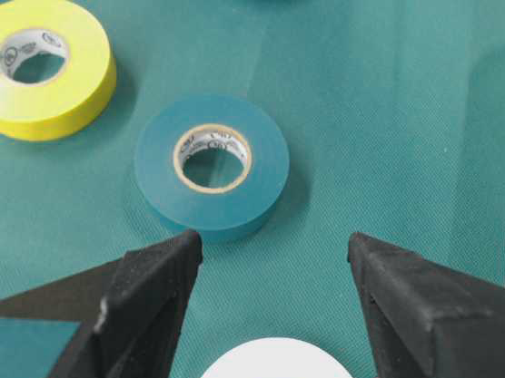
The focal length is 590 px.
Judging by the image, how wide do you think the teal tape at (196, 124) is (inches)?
2.8 in
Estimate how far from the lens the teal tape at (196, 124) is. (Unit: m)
0.281 m
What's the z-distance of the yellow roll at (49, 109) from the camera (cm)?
27.7 cm
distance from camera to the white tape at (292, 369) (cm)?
24.1 cm
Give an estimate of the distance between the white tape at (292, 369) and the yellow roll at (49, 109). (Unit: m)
0.164 m
